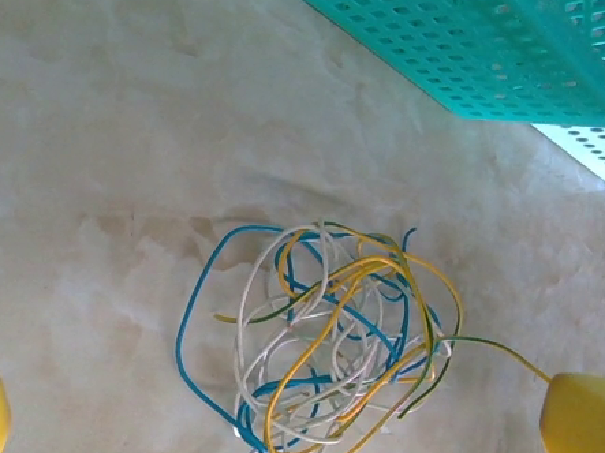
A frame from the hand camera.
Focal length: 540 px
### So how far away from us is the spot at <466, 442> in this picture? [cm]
Roughly 32 cm.

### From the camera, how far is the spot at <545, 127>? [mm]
Maybe 406 mm.

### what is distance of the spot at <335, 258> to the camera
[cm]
Somewhere near 24 cm.

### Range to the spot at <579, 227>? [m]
Approximately 0.46 m.

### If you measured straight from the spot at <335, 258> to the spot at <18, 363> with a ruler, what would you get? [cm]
Just about 13 cm.

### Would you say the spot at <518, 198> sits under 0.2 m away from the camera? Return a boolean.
false

